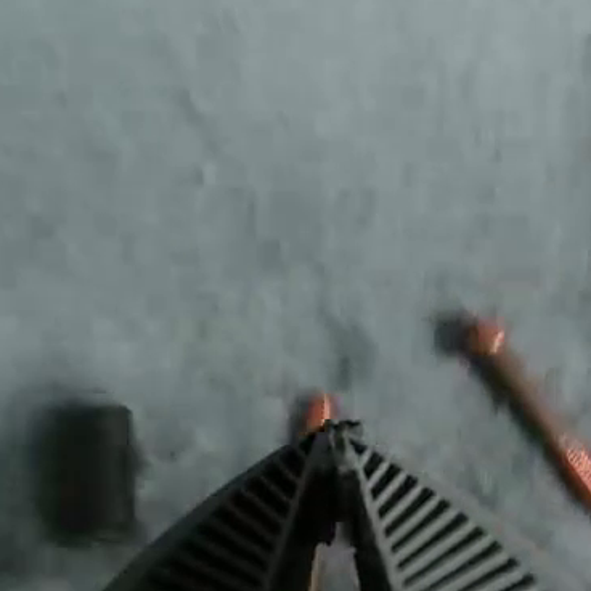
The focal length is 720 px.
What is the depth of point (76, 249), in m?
0.215
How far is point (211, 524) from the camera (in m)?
0.101
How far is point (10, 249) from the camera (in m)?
0.211
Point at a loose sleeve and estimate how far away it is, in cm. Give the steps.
Location: (89, 468)
Edges: (32, 472), (137, 472)
Span in pixels = 137 - 32 = 105 px
True span ≈ 2.8 cm
Depth = focal length * true span / span in pixels = 720 * 2.8 / 105 = 19.2 cm
